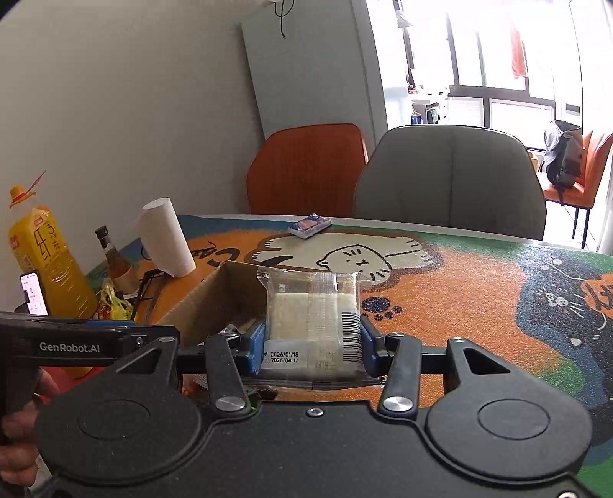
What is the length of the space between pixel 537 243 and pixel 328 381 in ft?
1.643

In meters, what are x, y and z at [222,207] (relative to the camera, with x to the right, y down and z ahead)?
(-0.357, -0.180, 1.055)

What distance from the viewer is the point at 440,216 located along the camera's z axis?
0.673 meters

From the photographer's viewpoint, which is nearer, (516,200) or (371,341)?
(371,341)

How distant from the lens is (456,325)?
1.016 feet

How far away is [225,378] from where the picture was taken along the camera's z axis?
0.222 ft

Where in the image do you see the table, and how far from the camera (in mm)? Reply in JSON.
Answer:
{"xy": [479, 307], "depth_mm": 324}

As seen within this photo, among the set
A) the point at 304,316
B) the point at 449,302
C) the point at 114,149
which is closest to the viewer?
the point at 304,316

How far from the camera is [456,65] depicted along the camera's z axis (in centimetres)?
223.5

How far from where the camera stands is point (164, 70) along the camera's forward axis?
70.9 cm

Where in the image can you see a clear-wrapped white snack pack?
(312, 318)

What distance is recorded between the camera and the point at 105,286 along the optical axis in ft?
1.322

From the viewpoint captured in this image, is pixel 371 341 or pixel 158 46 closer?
pixel 371 341

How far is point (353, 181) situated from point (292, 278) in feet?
2.495

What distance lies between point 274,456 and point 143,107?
97.6 cm

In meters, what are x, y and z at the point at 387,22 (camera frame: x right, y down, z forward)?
(0.282, -0.913, 0.826)

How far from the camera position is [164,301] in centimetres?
44.1

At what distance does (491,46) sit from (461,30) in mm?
355

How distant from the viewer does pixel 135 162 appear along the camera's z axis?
2.366 ft
